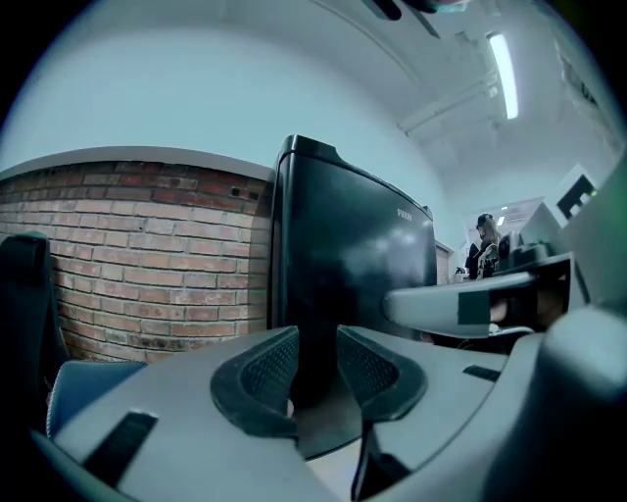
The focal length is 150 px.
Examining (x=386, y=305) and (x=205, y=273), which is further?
(x=205, y=273)

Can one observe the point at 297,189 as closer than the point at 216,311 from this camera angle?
Yes

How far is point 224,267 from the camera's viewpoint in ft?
1.619

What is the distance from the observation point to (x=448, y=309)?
0.072m

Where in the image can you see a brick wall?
[147, 256]

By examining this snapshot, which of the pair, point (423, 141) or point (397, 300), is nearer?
point (397, 300)

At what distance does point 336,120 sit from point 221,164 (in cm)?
73.3

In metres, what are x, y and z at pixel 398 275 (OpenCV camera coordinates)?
(0.129, 0.034, 0.213)

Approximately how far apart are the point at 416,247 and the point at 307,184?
241 mm

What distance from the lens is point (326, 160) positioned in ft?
0.539

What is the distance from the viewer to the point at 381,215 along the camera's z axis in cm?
20.2

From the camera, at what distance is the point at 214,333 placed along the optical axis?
441 millimetres

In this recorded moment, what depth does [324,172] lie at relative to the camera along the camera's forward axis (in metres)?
0.162

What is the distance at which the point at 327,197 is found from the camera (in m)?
0.161

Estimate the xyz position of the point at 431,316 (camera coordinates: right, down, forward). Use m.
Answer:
(0.078, 0.042, 0.080)

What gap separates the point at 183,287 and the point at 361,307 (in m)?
0.569

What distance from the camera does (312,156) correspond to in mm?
156

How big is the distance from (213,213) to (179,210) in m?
0.128
